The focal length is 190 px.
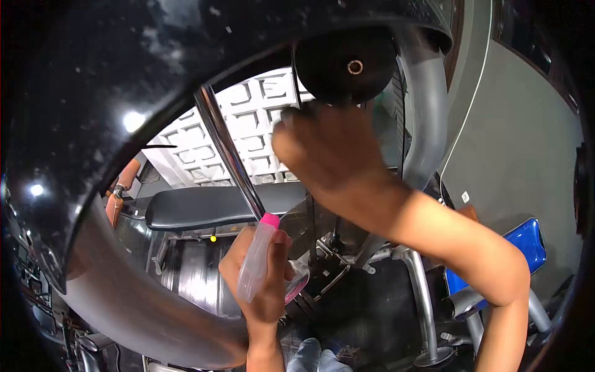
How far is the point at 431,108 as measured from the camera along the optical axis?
0.918ft

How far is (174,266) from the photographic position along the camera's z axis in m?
1.303

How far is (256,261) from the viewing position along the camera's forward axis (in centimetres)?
16.0

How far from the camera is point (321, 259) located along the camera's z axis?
0.733 meters

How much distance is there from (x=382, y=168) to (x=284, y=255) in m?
0.112

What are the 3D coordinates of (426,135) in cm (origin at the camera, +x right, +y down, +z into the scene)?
(27.7, -11.7, 32.6)

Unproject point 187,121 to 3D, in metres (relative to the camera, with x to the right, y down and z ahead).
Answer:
(-0.753, -0.477, 1.090)

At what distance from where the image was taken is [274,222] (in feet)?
0.601

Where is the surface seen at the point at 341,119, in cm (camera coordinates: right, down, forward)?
(3.0, -4.9, 12.1)

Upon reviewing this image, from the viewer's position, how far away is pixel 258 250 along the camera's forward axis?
0.537ft

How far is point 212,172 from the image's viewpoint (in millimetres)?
1513

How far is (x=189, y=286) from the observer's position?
46.54 inches

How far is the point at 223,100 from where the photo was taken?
996 mm
